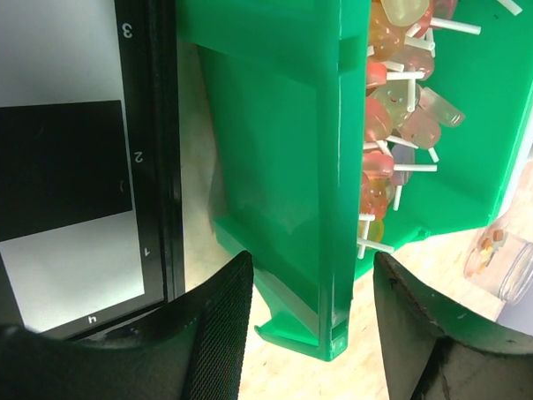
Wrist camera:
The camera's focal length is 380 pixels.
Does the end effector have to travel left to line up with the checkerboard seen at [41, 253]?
yep
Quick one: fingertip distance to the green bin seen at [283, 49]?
about 8.5 centimeters
